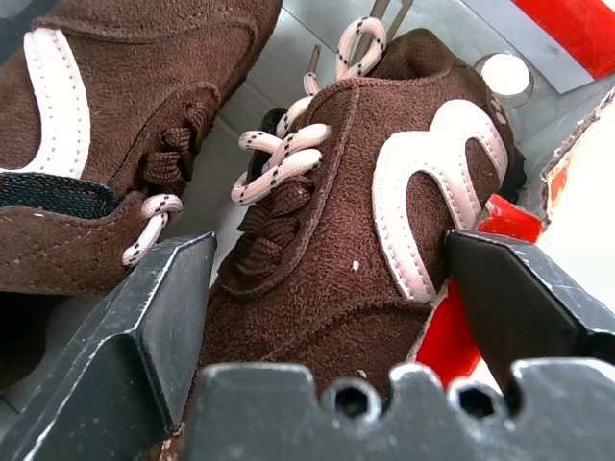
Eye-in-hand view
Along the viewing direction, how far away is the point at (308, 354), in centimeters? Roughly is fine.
I'd say 9 centimeters.

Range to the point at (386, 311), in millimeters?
Around 96 millimeters.

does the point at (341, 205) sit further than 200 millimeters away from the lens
No

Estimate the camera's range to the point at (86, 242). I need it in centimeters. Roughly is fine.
About 10 centimeters.

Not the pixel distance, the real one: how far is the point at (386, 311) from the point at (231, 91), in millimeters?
I'd say 93 millimeters.

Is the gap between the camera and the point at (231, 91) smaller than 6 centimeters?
No

